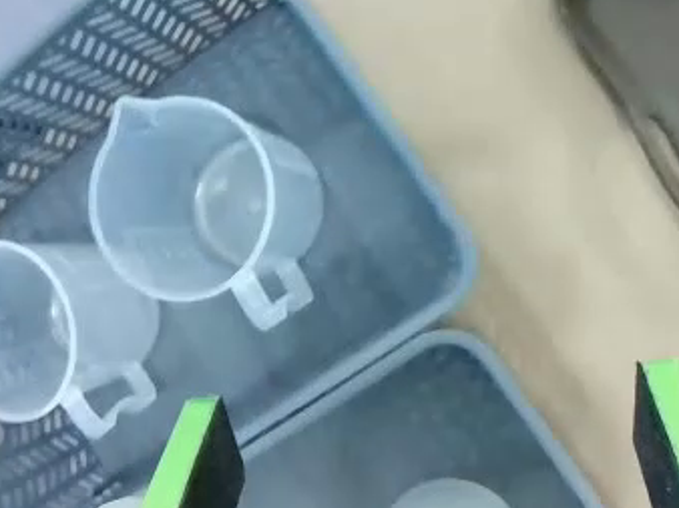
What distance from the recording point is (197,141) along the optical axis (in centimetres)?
40.8

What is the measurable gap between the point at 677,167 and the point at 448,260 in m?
0.146

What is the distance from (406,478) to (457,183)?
181 mm

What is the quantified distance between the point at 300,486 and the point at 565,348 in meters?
0.184

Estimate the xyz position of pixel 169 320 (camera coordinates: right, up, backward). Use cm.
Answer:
(-10.8, -4.3, -45.5)

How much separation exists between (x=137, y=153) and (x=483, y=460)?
0.264 metres

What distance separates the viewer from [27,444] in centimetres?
42.1

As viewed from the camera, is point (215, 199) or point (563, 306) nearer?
point (563, 306)

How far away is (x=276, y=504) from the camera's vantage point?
44.9 cm

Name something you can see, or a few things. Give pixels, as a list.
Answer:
- grey mesh basket (338, 83)

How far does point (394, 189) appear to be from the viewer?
0.426 meters

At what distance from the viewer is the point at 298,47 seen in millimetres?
436

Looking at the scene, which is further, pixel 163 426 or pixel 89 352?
pixel 163 426

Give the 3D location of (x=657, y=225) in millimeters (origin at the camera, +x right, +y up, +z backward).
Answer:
(186, 14, -400)

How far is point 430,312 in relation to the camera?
0.990 ft

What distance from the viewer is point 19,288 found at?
408 millimetres

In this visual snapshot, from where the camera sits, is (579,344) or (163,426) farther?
(163,426)

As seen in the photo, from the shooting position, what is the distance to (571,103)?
1.337ft
